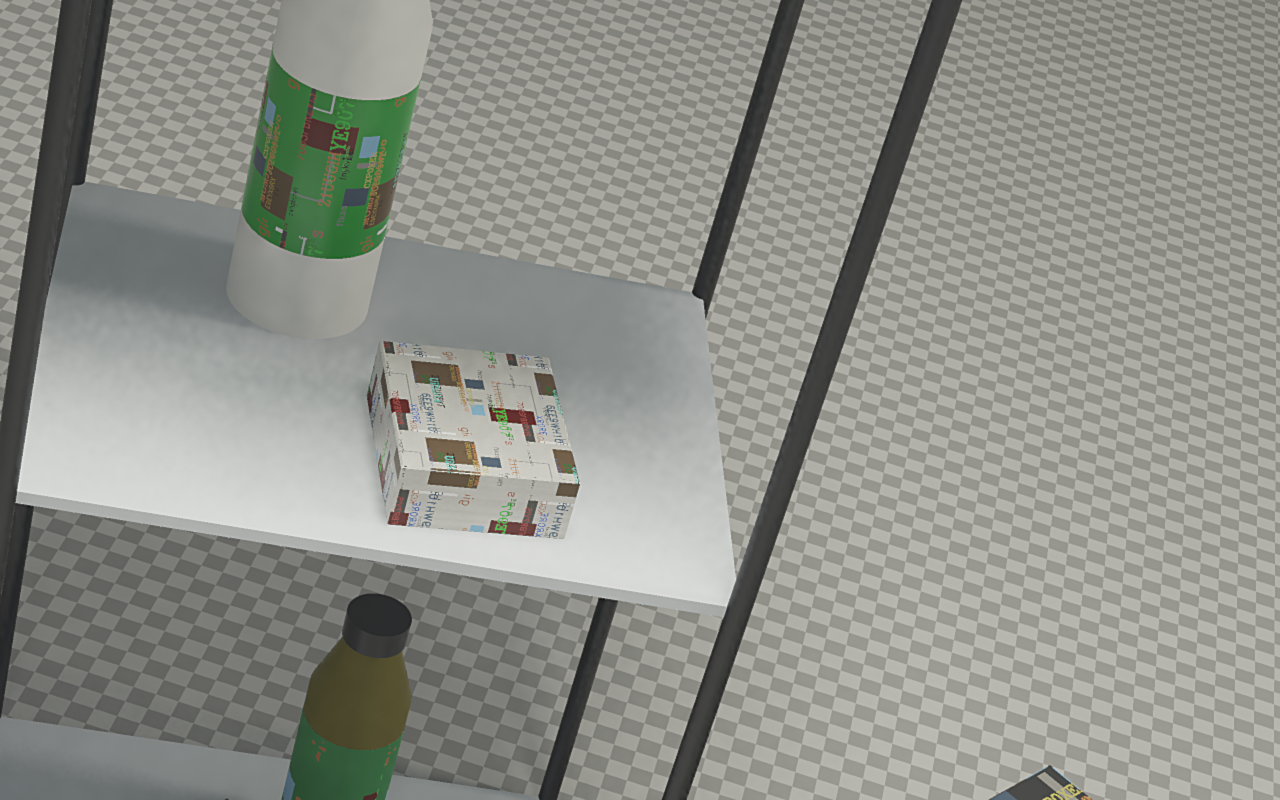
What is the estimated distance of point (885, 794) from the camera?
152.3cm

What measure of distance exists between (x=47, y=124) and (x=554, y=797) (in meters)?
0.591

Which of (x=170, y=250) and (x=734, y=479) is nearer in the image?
(x=170, y=250)

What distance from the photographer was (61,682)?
4.718ft

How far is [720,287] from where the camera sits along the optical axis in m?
1.904

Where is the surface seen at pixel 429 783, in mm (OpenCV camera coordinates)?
(-106, 194, 1436)

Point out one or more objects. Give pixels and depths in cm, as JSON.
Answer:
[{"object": "box", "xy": [471, 441], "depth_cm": 109.1}]

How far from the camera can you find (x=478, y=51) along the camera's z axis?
209.0 cm

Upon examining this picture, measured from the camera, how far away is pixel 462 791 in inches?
56.56

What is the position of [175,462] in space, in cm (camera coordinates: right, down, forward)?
(-17.7, 2.4, 108.3)

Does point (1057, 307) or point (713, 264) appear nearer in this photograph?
point (713, 264)

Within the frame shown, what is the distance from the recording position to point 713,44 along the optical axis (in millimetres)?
2192

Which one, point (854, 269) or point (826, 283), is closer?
point (854, 269)

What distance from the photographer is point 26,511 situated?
1.322 m

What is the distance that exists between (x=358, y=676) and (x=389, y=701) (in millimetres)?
20

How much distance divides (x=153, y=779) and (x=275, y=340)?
12.61 inches

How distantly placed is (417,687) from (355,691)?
0.207m

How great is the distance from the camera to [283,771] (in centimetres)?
141.7
